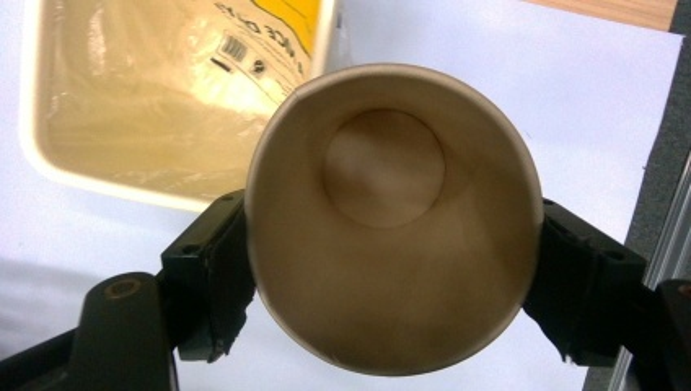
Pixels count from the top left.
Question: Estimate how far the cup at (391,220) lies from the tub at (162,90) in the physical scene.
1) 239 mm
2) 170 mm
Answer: 1

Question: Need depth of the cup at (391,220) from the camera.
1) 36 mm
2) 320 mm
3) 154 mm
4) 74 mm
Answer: 3

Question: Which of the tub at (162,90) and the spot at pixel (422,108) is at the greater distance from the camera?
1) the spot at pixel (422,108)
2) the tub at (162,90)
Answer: 2

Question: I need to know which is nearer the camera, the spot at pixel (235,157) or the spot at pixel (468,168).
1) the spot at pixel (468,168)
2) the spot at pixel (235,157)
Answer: 1

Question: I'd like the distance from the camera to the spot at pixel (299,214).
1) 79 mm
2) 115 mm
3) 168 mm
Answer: 2

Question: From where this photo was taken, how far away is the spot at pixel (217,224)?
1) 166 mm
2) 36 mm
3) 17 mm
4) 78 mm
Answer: 4

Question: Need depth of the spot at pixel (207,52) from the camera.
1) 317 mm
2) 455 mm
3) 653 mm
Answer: 1

